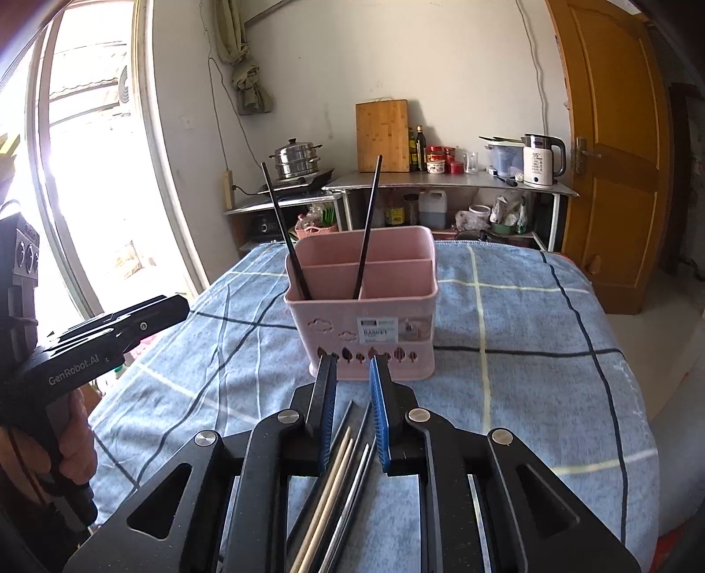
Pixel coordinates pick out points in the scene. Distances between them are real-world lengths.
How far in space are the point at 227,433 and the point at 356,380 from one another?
158mm

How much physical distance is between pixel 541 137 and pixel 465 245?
0.816m

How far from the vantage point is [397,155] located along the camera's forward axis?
4.421 ft

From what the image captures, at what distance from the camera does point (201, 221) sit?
4.160 feet

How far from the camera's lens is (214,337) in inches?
15.51

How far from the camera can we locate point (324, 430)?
0.077 metres

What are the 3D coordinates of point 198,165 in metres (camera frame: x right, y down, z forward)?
(-0.816, -0.702, 1.163)

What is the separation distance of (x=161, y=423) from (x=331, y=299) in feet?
0.900

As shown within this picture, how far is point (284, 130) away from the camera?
149.3 cm

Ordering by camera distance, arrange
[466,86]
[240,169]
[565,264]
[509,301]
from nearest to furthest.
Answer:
[509,301]
[565,264]
[466,86]
[240,169]

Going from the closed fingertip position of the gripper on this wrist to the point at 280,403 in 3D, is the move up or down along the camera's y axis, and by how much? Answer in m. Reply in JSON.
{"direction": "down", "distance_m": 0.082}

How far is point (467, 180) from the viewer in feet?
3.548

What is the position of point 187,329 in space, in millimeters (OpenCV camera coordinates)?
(-296, 60, 425)

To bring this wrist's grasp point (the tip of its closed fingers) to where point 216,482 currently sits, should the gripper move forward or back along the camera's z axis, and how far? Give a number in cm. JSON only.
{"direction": "back", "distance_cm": 7.7}

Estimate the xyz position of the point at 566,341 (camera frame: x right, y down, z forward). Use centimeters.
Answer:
(28.1, 6.0, 26.7)

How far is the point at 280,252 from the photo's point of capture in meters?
0.632

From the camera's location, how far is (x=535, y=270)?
414 millimetres

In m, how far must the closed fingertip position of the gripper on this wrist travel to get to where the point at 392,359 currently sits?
0.158

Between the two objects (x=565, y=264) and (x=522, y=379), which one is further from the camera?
(x=565, y=264)

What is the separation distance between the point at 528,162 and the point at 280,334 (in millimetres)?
1167

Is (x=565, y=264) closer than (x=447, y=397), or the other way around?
(x=447, y=397)

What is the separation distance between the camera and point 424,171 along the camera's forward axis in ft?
4.471

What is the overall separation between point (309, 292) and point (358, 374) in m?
0.106

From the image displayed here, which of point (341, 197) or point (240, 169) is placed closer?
point (341, 197)

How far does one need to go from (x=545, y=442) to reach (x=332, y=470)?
200 mm

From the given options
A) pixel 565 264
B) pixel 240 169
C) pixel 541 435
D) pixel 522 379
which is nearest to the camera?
pixel 541 435

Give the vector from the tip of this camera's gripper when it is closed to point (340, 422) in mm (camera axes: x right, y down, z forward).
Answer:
(-11, 89, 120)
